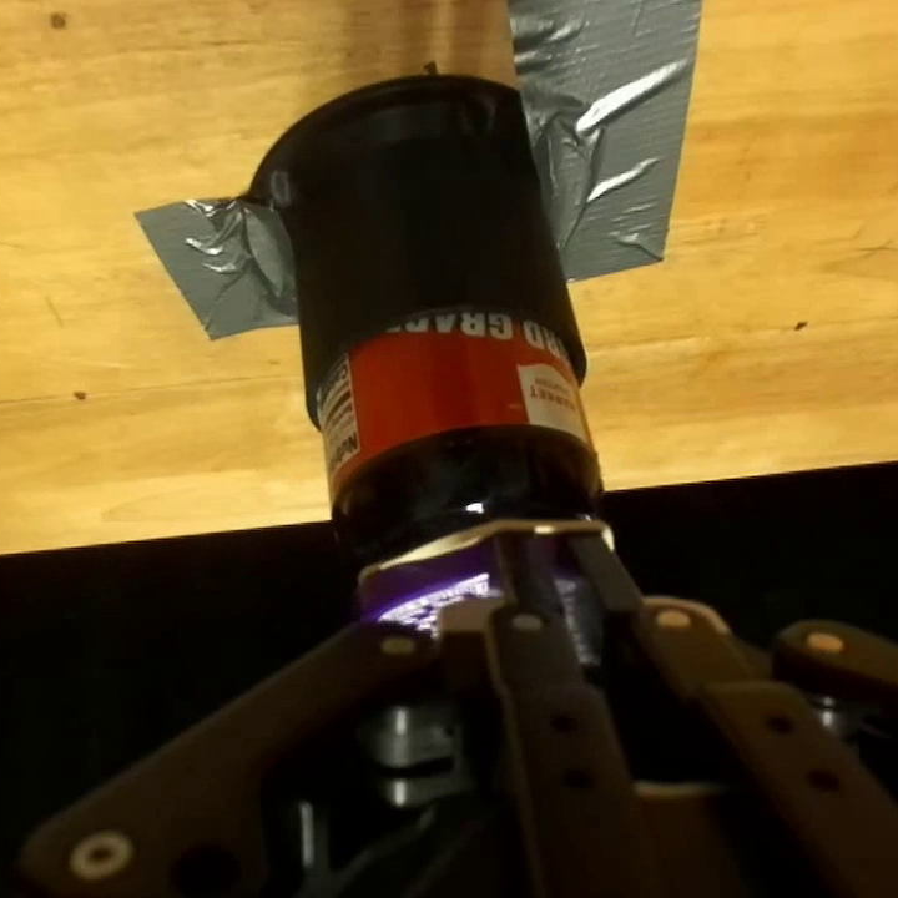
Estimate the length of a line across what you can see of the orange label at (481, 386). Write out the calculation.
Real size: about 6.5 cm
Opposite edges: (318, 415), (573, 371)
Size in the image = sqrt((573 - 318)^2 + (415 - 371)^2) = 259 px
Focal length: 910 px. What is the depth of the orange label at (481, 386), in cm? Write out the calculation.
Depth = focal length * real size / size in the image = 910 * 6.5 / 259 = 22.8 cm
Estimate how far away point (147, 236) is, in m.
0.284
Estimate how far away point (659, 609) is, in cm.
13.1
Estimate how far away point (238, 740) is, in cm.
9.9
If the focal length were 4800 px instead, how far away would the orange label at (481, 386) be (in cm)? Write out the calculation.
Depth = focal length * real size / size in the image = 4800 * 6.5 / 259 = 120.5 cm
